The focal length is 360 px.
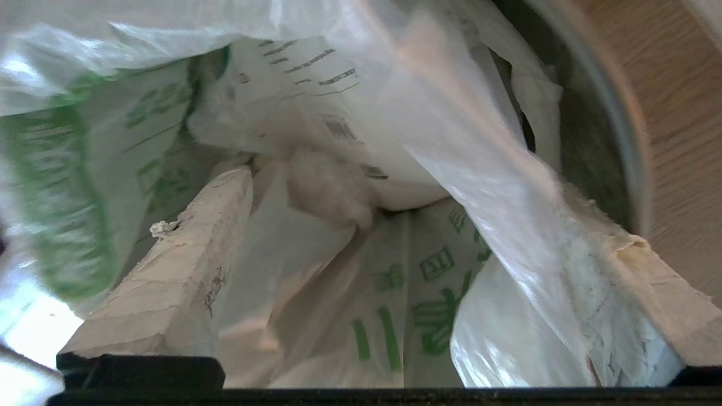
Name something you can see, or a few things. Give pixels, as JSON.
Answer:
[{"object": "bag", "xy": [462, 170]}]

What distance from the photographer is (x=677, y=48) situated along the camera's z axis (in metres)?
0.337

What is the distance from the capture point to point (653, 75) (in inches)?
13.84

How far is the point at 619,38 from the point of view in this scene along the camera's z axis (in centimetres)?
33.7

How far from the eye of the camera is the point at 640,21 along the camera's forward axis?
0.327 meters

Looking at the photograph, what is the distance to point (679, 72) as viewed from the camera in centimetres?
34.8

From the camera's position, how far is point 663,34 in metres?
0.331
